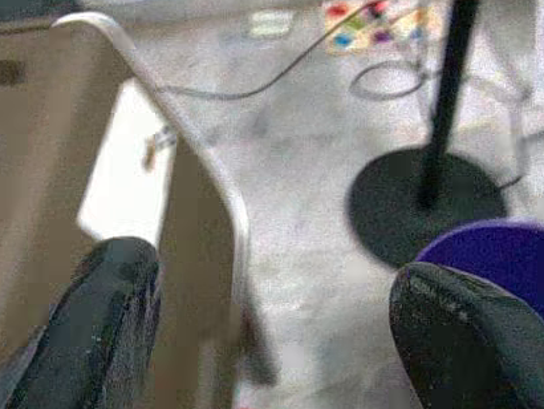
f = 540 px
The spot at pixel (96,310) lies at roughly 6.9 centimeters from the camera.
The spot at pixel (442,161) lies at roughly 88.9 centimeters from the camera.
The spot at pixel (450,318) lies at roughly 8.0 centimeters from the camera.
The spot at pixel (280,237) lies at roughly 100.7 centimeters from the camera.
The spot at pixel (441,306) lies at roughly 8.4 centimeters from the camera.
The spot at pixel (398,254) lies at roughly 94.6 centimeters from the camera.
